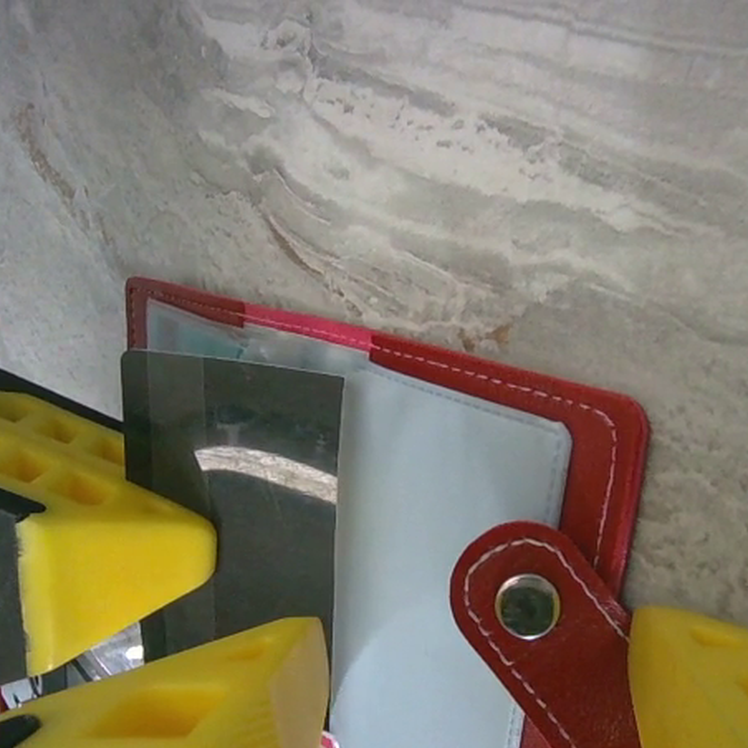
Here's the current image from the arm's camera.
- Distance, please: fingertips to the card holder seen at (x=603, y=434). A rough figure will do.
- 4 cm
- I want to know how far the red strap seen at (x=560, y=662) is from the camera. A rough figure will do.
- 10 cm
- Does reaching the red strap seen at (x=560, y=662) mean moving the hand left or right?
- right
